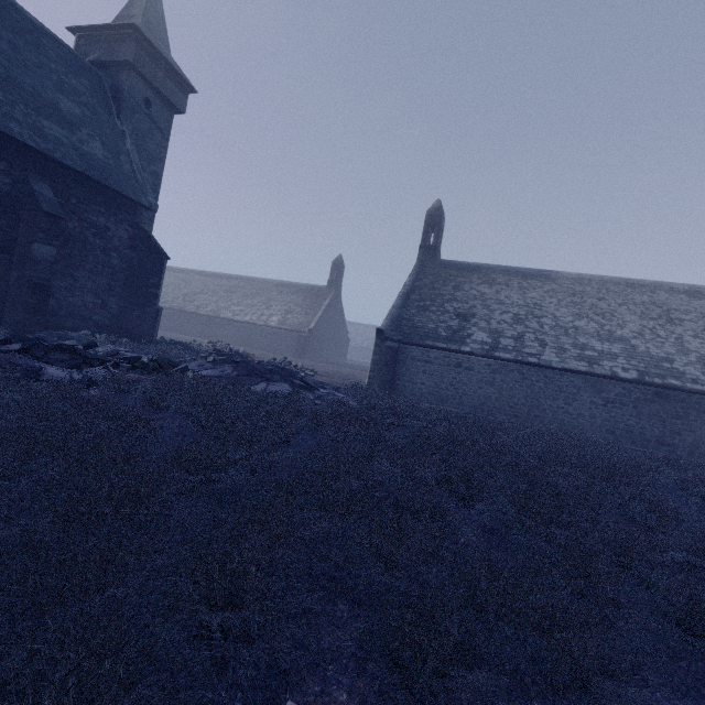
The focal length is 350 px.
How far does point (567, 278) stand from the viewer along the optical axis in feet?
71.1

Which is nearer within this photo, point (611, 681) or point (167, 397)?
point (611, 681)

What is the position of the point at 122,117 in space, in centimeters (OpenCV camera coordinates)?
(-1158, -1185, 1777)

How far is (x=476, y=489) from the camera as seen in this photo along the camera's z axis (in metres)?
5.00

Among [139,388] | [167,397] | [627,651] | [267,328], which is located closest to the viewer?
[627,651]

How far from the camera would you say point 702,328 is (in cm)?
1738

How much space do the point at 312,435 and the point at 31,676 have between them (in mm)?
6038

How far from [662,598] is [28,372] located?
10.3 m

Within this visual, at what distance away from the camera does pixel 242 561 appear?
8.01 ft

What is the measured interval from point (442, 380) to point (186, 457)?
49.9 ft

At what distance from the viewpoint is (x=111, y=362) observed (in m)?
9.59

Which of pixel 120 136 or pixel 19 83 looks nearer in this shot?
pixel 19 83

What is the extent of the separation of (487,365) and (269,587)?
16.4 meters

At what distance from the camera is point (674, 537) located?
15.3ft

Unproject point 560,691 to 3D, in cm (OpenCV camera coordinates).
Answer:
(127, 207, 215)

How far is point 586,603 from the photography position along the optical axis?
2.77 meters

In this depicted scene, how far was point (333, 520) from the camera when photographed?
3244mm

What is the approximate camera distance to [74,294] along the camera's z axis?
48.8 ft

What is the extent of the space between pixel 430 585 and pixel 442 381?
15577 millimetres

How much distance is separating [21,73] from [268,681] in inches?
816

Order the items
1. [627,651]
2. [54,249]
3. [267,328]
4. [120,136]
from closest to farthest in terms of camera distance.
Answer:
[627,651]
[54,249]
[120,136]
[267,328]

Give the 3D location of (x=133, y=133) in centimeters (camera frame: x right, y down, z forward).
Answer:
(-1145, -1145, 1845)

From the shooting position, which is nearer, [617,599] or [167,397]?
[617,599]
